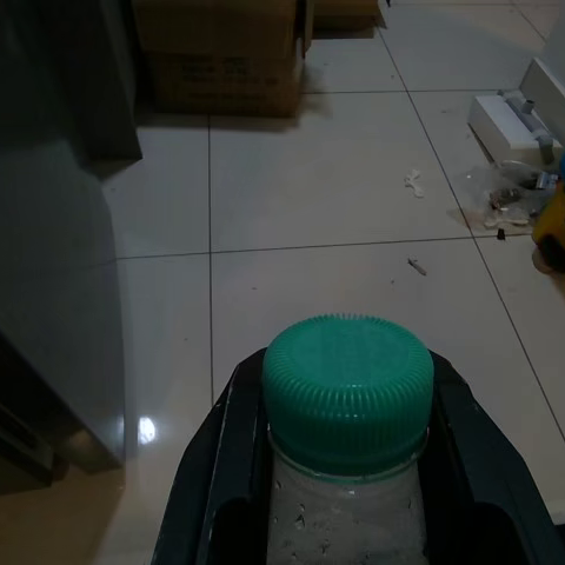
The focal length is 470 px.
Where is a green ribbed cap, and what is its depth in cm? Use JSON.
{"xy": [349, 379], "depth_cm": 6.6}
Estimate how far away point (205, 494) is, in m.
0.06
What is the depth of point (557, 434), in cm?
72.3
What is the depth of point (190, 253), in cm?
87.7
